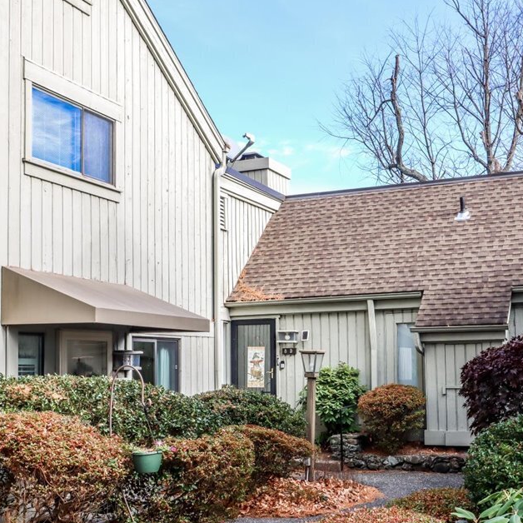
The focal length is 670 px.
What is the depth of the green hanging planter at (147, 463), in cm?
598.8
